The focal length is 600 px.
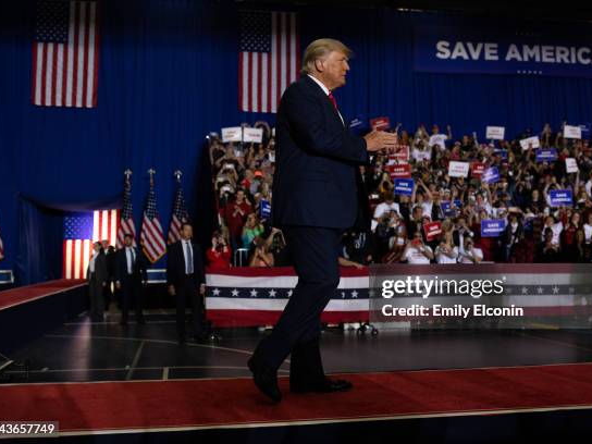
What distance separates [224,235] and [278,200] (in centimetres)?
821

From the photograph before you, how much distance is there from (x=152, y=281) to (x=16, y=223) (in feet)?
11.1

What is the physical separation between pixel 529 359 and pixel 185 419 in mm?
4247

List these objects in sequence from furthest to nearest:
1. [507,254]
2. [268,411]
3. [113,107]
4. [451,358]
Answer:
1. [113,107]
2. [507,254]
3. [451,358]
4. [268,411]

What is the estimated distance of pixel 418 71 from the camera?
16151 millimetres

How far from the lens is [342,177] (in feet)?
9.50

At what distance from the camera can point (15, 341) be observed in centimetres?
604

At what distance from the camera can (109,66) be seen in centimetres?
1455

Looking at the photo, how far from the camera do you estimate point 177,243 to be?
27.2 feet

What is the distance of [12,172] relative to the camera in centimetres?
1400

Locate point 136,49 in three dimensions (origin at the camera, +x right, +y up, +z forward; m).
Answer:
(-3.86, 4.17, 14.69)

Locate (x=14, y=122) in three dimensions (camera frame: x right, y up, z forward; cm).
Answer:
(-650, 230, 1409)

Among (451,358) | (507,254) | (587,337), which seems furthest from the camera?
(507,254)

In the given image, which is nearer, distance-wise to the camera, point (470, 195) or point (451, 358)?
point (451, 358)

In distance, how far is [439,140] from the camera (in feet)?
46.9

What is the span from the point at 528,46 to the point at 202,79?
8.98m

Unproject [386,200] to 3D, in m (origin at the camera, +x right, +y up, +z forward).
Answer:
(1.64, 0.38, 10.88)

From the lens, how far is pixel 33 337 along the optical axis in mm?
6914

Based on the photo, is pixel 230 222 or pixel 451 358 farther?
pixel 230 222

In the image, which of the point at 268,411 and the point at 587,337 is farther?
the point at 587,337

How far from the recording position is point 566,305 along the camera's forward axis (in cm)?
846

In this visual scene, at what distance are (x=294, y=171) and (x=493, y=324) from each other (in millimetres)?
6420

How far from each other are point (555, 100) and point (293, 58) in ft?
24.3
